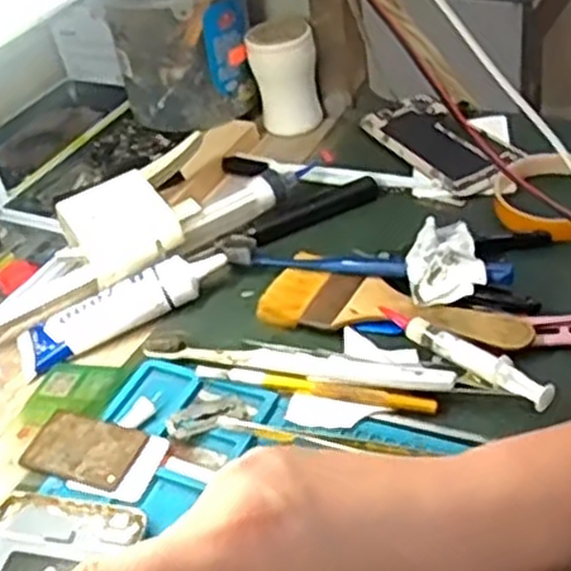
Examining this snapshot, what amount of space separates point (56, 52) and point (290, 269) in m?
0.390

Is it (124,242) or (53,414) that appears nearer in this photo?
(53,414)

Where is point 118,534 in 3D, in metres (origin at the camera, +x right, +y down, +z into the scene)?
(-0.078, 0.117, 0.414)

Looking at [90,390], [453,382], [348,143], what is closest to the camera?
[453,382]

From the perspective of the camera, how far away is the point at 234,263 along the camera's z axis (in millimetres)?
562

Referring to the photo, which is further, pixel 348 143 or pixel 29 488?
pixel 348 143

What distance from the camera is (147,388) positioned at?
487 mm

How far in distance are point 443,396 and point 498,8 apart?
92.1cm

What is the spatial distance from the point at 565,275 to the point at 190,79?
329mm

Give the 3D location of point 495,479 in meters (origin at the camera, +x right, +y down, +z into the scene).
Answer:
(0.066, 0.060, 0.264)

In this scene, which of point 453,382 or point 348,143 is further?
point 348,143

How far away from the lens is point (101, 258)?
540 millimetres

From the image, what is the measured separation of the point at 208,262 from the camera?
53.8cm

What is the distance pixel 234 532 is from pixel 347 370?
0.233 m

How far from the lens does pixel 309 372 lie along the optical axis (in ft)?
1.540

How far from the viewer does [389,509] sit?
252mm

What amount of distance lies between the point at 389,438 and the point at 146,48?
388mm

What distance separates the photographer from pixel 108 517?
0.420m

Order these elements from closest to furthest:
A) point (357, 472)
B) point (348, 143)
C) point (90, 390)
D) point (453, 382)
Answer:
point (357, 472)
point (453, 382)
point (90, 390)
point (348, 143)

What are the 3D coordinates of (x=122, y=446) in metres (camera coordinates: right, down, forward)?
(-0.084, 0.083, 0.450)

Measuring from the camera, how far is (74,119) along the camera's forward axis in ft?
2.507

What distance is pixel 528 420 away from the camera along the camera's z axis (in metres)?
0.428

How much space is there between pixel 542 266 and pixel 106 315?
27.3 cm
